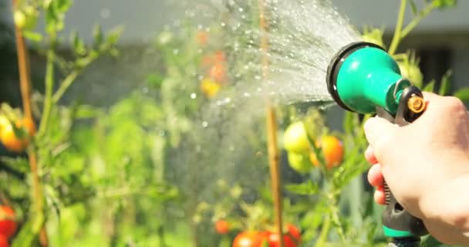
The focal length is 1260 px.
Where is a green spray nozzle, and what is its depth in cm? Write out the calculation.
Pixel: (382, 98)
Endpoints: (359, 42), (412, 245)
Size in pixels = sqrt((412 - 359)^2 + (245 - 42)^2) = 210 px
Real size ≈ 20.9 cm
Distance from the camera = focal length * real size / size in pixels = 1260 * 20.9 / 210 = 125.4 cm
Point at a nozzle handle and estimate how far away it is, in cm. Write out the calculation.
Pixel: (394, 209)
Endpoints: (400, 245), (406, 87)
Size in pixels = sqrt((406 - 400)^2 + (245 - 87)^2) = 158 px
Real size ≈ 15.6 cm
Distance from the camera = focal length * real size / size in pixels = 1260 * 15.6 / 158 = 124.4 cm
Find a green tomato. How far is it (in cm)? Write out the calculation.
Pixel: (296, 138)
Endpoints: (294, 123), (298, 152)
Size in pixels = sqrt((298 - 294)^2 + (152 - 123)^2) = 29 px
Real size ≈ 4.0 cm
Distance from the camera = focal length * real size / size in pixels = 1260 * 4.0 / 29 = 173.8 cm
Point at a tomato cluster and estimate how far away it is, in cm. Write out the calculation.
Pixel: (307, 152)
Endpoints: (283, 141), (342, 157)
Size in pixels = sqrt((342 - 283)^2 + (157 - 141)^2) = 61 px
Real size ≈ 8.4 cm
Distance from the camera = focal length * real size / size in pixels = 1260 * 8.4 / 61 = 173.5 cm
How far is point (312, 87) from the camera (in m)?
1.417
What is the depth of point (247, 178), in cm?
210.5
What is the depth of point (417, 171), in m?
1.189
